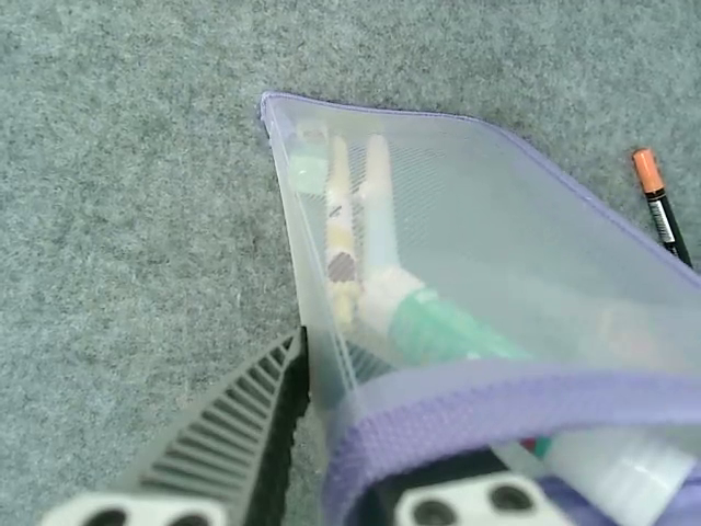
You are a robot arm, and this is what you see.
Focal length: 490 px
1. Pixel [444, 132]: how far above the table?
Roughly 2cm
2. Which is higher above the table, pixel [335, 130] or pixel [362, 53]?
Pixel [335, 130]
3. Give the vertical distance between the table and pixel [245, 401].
Roughly 16cm
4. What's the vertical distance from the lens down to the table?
Roughly 26cm
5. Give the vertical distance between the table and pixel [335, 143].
Roughly 3cm
